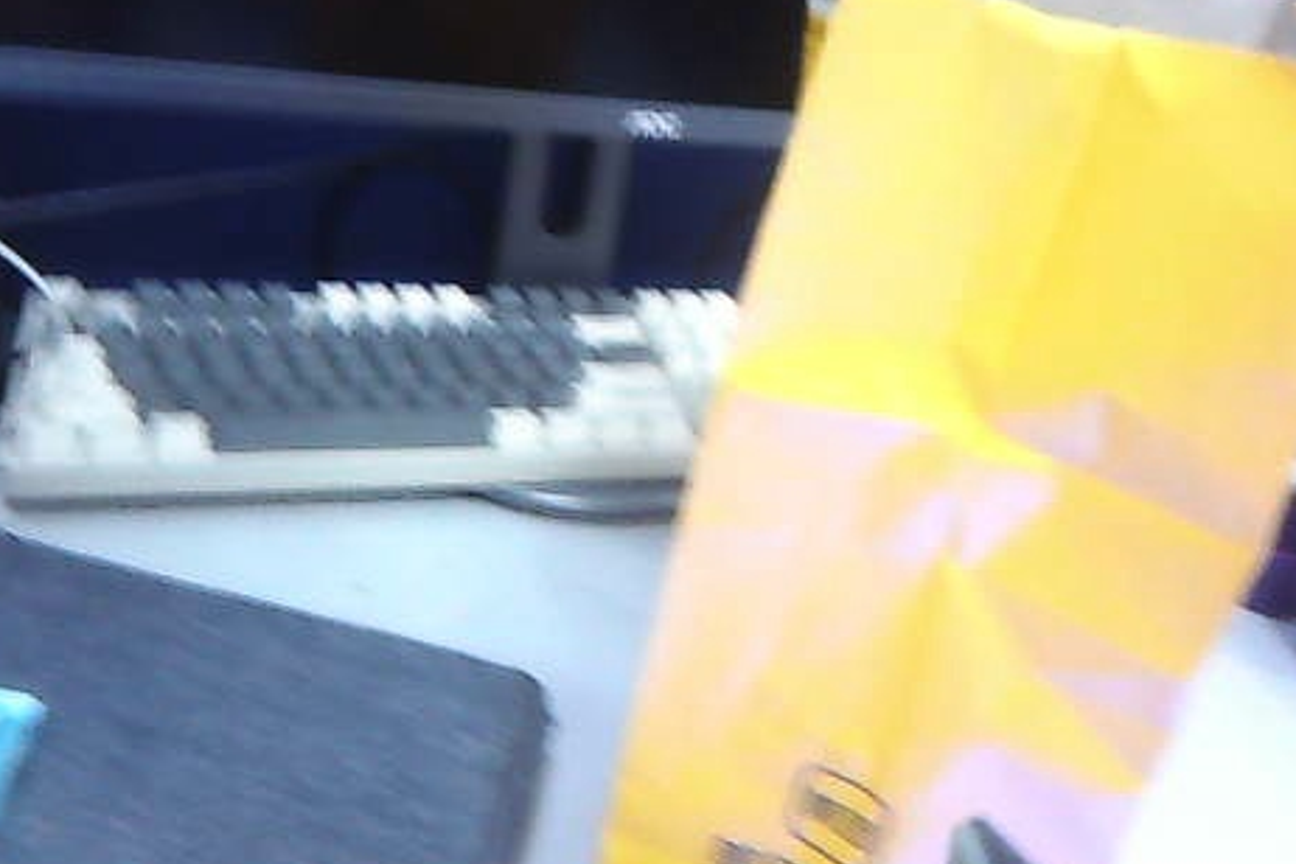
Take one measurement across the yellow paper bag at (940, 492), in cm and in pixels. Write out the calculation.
Actual size ≈ 9.5 cm
Edge pixels: (702, 435), (1255, 569)
Size in the image = √((1255 − 702)² + (569 − 435)²) = 569 px
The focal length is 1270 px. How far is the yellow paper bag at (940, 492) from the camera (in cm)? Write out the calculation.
Depth = focal length × actual size ÷ size in the image = 1270 × 9.5 ÷ 569 = 21.2 cm
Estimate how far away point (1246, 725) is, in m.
0.507
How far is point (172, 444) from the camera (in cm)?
52.4
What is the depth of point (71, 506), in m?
0.521
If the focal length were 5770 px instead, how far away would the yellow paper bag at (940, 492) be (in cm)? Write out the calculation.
Depth = focal length × actual size ÷ size in the image = 5770 × 9.5 ÷ 569 = 96.3 cm
